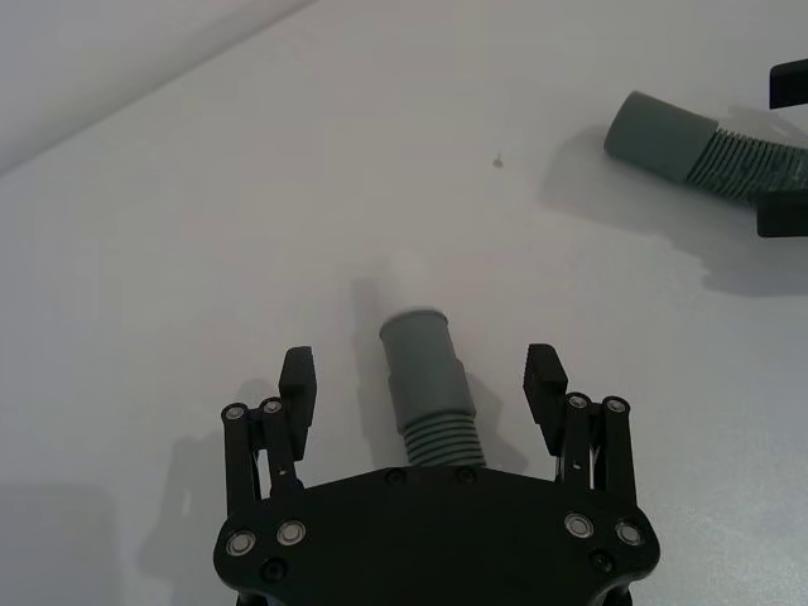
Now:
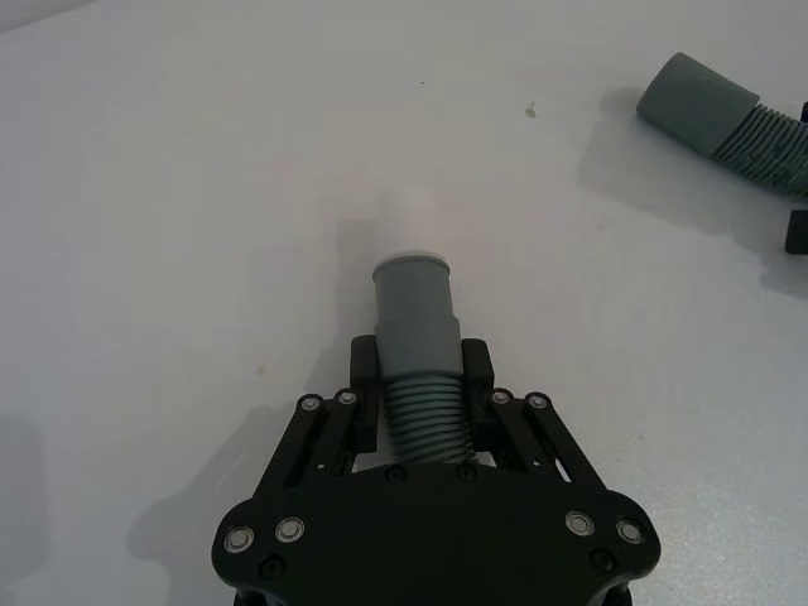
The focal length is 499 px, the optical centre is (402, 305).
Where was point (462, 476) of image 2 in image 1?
on the gripper
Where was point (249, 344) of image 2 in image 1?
hidden
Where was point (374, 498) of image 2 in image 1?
on the gripper
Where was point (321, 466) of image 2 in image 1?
on the gripper
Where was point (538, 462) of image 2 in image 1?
on the gripper
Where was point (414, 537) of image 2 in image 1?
on the gripper
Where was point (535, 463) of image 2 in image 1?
on the gripper
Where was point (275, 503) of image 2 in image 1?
on the gripper
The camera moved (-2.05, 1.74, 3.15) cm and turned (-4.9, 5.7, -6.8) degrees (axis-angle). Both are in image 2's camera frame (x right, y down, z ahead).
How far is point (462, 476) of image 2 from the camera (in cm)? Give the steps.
Match in image 1: it moves with the camera, so can't triangulate
Depth ≈ 10.4 cm
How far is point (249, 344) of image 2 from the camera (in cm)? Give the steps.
Match in image 1: hidden, so can't triangulate
Depth ≈ 16.3 cm
